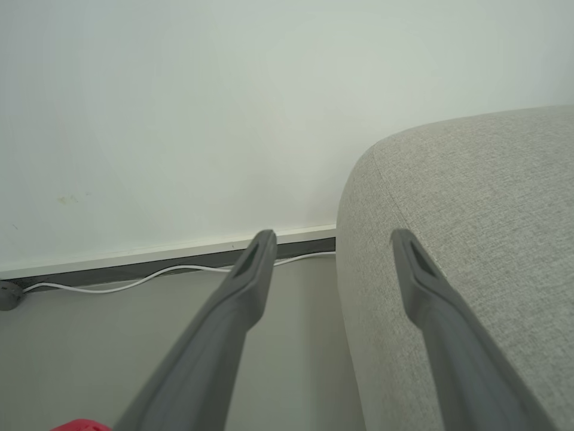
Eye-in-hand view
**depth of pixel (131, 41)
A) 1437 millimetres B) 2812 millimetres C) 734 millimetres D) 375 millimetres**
D

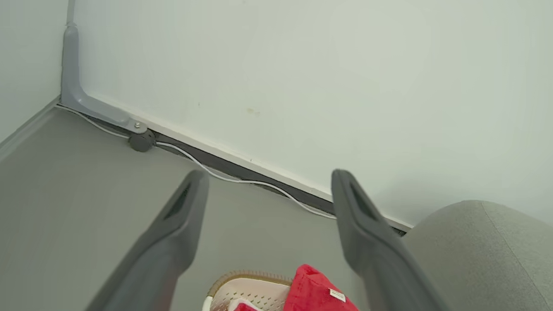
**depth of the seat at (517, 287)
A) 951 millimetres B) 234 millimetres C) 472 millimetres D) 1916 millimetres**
C

